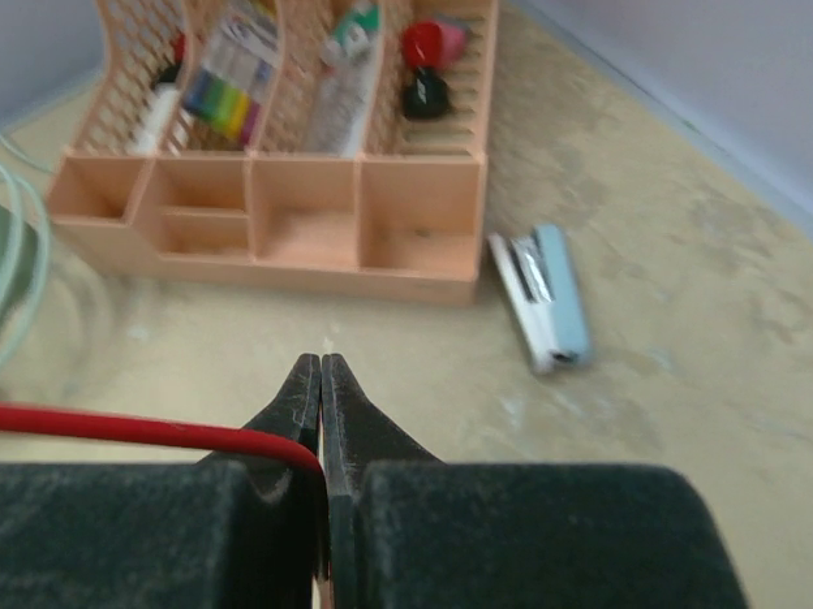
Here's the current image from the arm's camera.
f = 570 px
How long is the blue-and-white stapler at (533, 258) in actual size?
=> 3.7 in.
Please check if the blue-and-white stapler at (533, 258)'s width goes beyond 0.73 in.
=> Yes.
